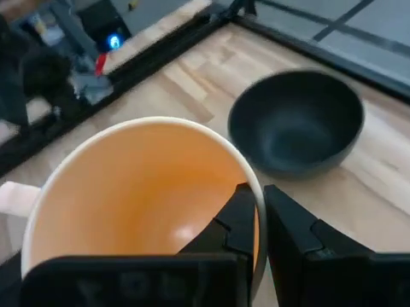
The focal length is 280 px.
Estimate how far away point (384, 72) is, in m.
0.392
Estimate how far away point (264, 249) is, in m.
0.091
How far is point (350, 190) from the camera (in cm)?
31.9
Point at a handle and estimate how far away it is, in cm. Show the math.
Pixel: (12, 198)
Opposite edges: (12, 214), (18, 183)
Size in pixels = √((18 − 12)² + (214 − 183)²) = 32 px
Actual size ≈ 1.3 cm
Depth = focal length × actual size / size in pixels = 280 × 1.3 / 32 = 11.4 cm
